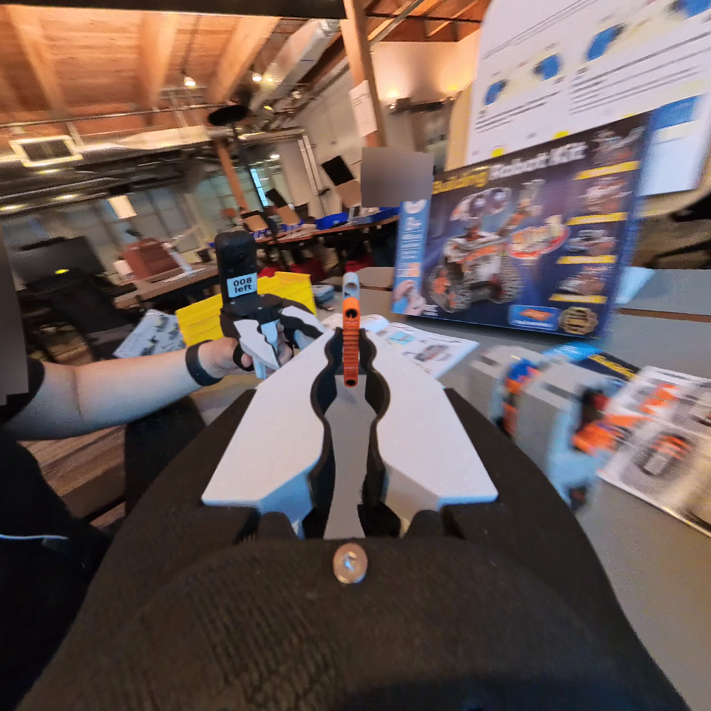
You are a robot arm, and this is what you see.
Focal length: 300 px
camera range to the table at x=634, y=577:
17 cm.
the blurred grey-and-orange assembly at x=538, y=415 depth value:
16 cm.
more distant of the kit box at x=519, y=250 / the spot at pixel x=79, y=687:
The kit box at x=519, y=250.
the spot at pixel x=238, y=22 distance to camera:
406 cm.
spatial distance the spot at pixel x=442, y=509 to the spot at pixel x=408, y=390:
4 cm.
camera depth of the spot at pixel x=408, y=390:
9 cm.
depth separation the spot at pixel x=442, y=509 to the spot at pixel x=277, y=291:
59 cm.
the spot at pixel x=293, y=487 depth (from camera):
7 cm.
